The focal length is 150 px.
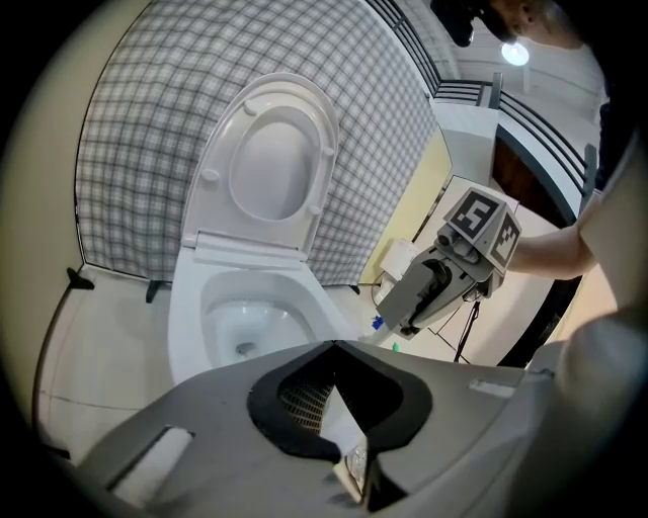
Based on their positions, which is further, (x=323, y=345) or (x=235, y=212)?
(x=235, y=212)

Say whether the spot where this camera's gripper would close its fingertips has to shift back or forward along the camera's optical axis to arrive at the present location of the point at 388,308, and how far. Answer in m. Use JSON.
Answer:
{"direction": "forward", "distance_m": 0.104}

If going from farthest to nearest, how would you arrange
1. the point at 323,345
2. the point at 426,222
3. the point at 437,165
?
the point at 426,222, the point at 437,165, the point at 323,345

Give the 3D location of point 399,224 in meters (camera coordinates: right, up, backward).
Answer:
(0.694, 0.353, -1.362)

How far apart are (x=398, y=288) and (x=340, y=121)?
803 mm

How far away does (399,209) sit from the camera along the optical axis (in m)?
1.243

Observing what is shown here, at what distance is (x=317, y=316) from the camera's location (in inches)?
14.69

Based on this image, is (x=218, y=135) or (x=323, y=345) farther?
(x=218, y=135)

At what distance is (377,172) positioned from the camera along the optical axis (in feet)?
2.884

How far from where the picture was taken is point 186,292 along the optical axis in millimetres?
215

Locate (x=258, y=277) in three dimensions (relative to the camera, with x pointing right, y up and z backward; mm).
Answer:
(-184, -46, -395)

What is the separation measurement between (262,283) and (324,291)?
0.579ft

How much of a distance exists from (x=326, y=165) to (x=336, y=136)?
0.124 meters

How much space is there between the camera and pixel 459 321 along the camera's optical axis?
1285mm

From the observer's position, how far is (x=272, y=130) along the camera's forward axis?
0.343 meters

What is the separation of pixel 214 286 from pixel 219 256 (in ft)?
0.245

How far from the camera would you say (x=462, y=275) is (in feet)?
0.517

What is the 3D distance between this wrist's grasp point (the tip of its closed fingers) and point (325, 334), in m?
0.260

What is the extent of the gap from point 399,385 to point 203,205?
0.441 meters

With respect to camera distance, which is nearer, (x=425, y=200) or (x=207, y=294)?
(x=207, y=294)

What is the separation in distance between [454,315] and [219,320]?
199.0cm

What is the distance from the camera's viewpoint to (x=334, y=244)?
1.029m

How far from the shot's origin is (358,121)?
62.4cm

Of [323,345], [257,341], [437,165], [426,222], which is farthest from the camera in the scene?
[426,222]

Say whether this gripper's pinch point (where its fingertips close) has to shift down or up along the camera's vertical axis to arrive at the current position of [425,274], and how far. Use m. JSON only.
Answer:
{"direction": "up", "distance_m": 0.035}

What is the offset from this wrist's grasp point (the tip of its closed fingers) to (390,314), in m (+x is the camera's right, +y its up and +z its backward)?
(0.084, -0.024, -0.096)

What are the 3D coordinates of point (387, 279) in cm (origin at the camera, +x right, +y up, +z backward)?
(60.1, -18.7, -145.7)
